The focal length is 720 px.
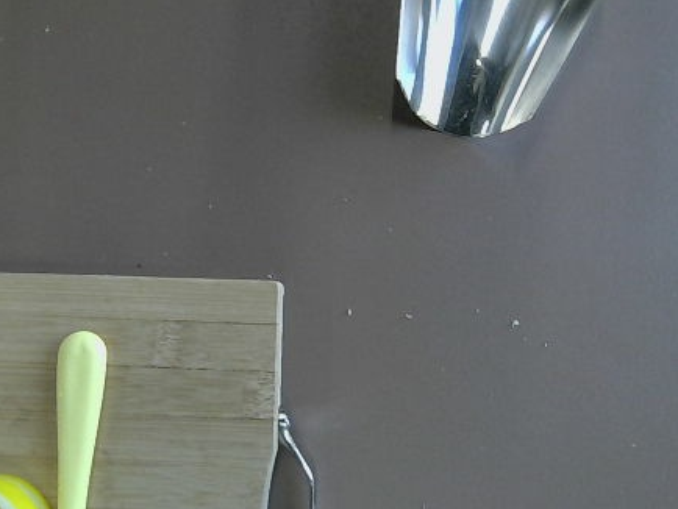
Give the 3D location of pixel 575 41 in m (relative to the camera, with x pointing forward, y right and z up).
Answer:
(0.360, 0.117, 0.105)

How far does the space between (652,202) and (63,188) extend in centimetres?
29.1

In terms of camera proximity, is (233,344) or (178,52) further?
(178,52)

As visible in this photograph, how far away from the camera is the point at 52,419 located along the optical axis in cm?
33.7

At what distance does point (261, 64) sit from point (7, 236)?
0.154 meters

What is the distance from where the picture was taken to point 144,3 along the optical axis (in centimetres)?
36.5

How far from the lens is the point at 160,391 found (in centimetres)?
33.8

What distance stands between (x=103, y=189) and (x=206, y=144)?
0.057m

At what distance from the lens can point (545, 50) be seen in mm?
336

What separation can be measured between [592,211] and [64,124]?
0.266 metres

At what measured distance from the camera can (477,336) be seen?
35.4cm

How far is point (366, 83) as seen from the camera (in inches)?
14.21

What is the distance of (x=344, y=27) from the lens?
0.363 metres

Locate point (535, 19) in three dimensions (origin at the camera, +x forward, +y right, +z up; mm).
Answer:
(337, 91, 109)

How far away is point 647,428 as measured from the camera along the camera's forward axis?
35.1 cm

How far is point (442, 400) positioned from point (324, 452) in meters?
0.063

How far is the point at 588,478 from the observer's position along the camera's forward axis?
13.79 inches

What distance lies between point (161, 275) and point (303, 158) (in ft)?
0.301

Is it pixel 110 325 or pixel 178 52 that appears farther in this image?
pixel 178 52

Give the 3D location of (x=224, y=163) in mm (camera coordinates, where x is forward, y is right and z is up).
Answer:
(360, -57, 46)
